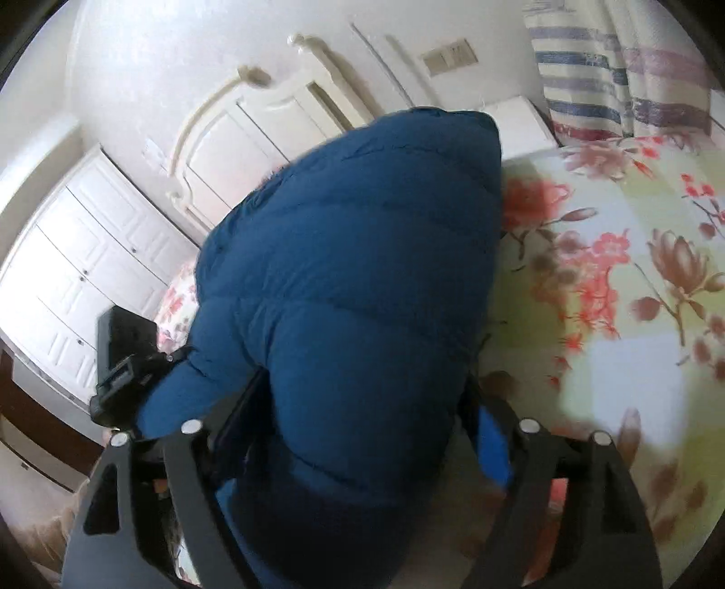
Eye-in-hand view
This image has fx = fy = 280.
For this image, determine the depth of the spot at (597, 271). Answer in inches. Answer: 4.6
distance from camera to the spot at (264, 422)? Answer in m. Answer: 0.093
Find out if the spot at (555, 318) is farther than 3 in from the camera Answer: Yes
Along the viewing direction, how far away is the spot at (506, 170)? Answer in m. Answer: 0.206
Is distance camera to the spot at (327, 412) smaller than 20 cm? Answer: Yes
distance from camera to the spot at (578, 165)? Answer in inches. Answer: 6.2
